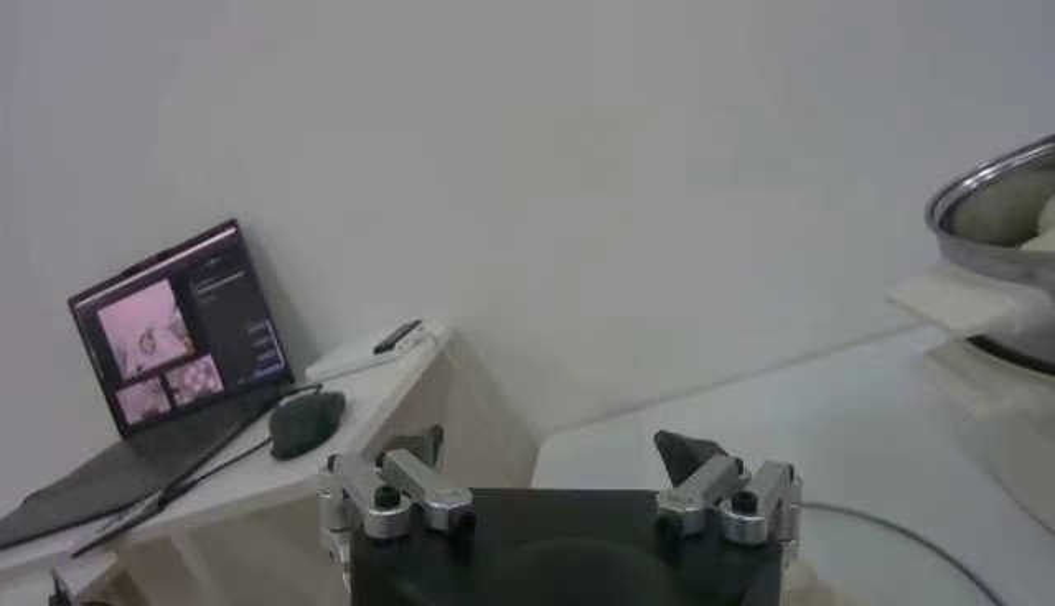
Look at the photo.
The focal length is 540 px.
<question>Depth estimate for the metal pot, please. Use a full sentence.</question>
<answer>The estimated depth of the metal pot from the camera is 402 mm.</answer>
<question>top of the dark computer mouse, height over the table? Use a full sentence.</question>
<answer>Measured up from the table, the highest point of the dark computer mouse is at 246 mm.</answer>
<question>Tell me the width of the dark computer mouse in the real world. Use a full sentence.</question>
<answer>The estimated width of the dark computer mouse is 76 mm.</answer>
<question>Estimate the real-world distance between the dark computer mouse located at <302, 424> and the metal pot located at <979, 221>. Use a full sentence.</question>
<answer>Measured point to point, the dark computer mouse located at <302, 424> and the metal pot located at <979, 221> are 591 mm apart.</answer>
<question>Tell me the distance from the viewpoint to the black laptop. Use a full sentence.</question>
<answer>The black laptop appears at a camera distance of 820 mm.</answer>
